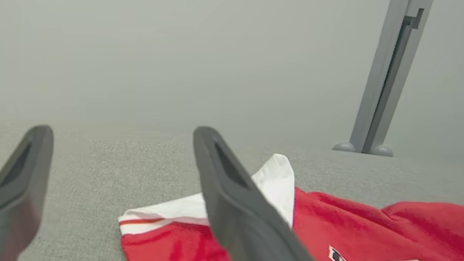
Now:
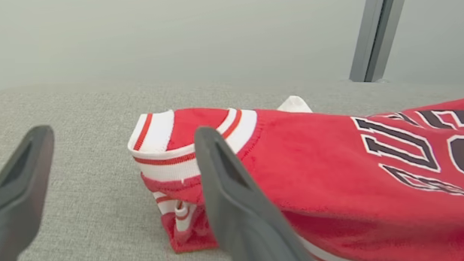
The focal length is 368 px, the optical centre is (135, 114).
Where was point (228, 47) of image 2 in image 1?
[230, 98]
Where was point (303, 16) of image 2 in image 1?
[307, 75]
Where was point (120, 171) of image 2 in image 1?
[111, 236]
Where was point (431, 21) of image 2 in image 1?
[434, 93]
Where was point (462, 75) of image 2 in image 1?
[462, 149]
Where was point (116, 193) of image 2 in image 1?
out of view
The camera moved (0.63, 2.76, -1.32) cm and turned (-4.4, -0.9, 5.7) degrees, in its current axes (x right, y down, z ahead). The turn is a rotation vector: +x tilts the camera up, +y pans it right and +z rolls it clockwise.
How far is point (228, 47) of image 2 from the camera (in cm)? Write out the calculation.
Match in image 1: (230, 98)
Lens distortion: small
With the camera's turn undone = (230, 98) rotated by (4.4, 0.9, -5.7) degrees = (233, 60)
Parallax in y = 60 − 47 = 13 px
Pixels from centre = 60 − 114 = -54 px
Depth = (focal length × move down − pixels from centre × move ahead) / parallax = (368 × 2.76 − (-54) × (-1.32)) / 13 = (1015.68 − 71.28) / 13 = 944.4 / 13 = 72.6 cm
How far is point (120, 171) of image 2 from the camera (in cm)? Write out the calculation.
Match in image 1: (111, 236)
Lens distortion: small
With the camera's turn undone = (111, 236) rotated by (4.4, 0.9, -5.7) degrees = (128, 207)
Parallax in y = 207 − 171 = 36 px
Pixels from centre = 207 − 114 = 93 px
Depth = (focal length × move down − pixels from centre × move ahead) / parallax = (368 × 2.76 − 93 × (-1.32)) / 36 = (1015.68 − (-122.76)) / 36 = 1138.44 / 36 = 31.6 cm
